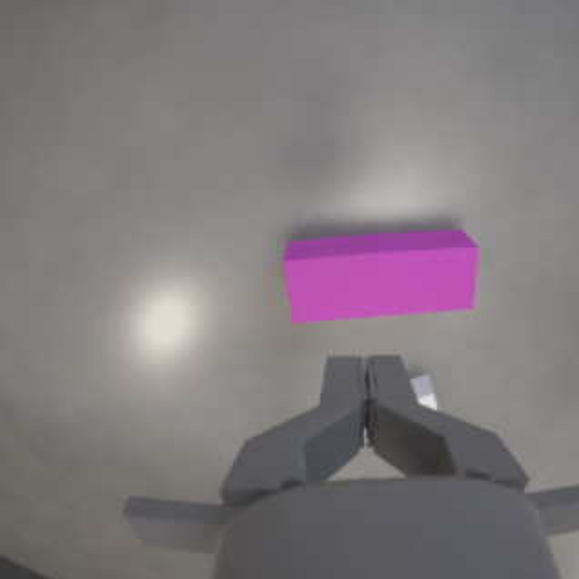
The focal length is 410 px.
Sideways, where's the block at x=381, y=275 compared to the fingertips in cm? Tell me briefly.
That's 1.7 cm right.
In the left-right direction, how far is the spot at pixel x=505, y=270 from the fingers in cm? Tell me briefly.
10.2 cm right, roughly.
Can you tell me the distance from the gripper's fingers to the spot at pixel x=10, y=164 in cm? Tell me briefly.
It's 26.1 cm.
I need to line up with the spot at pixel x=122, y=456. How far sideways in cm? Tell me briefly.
About 20.7 cm left, I think.
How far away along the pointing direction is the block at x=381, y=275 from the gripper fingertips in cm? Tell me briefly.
9.5 cm.
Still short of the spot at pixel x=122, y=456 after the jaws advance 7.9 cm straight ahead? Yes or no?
yes
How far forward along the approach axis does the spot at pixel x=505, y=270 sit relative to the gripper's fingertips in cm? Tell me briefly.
Roughly 12.6 cm ahead of the tips.
